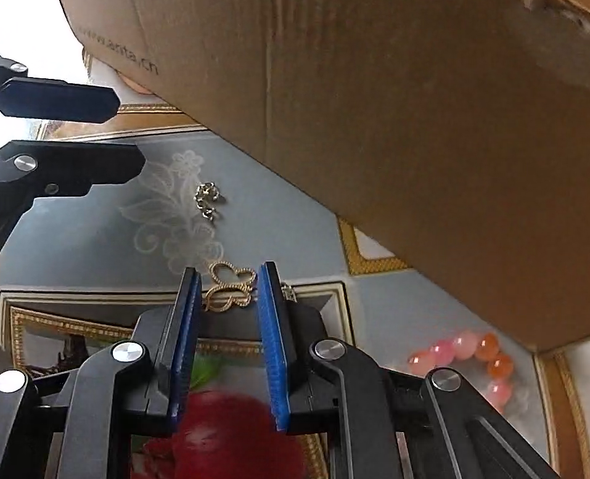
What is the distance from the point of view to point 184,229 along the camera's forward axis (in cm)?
15.6

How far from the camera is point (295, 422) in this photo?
0.239 feet

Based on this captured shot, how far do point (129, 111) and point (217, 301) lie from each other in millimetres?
114

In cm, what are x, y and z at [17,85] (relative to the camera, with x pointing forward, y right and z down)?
(11.2, -11.1, -6.0)

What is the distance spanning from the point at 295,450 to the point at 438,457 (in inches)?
2.75

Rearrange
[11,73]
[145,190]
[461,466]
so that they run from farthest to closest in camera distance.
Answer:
[145,190], [11,73], [461,466]

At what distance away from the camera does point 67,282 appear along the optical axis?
0.455 feet

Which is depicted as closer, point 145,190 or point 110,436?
point 110,436

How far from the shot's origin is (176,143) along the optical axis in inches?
6.79

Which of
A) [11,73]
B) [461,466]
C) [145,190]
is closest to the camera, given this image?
[461,466]

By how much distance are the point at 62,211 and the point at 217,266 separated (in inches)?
3.17

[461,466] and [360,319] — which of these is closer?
[461,466]

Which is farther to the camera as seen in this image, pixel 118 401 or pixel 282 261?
pixel 282 261

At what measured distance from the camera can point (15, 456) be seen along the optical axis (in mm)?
47

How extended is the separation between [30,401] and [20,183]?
0.228 ft

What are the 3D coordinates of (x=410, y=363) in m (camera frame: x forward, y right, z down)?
(0.137, 0.046, 0.049)

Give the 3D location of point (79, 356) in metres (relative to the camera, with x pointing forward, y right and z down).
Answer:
(0.125, -0.081, 0.049)

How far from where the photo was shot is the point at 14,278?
0.135 meters

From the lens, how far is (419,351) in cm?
14.0

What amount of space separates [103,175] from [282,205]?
77mm

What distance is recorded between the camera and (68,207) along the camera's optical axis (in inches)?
6.05

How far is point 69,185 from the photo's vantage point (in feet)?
0.411

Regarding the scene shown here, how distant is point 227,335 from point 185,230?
0.160 feet
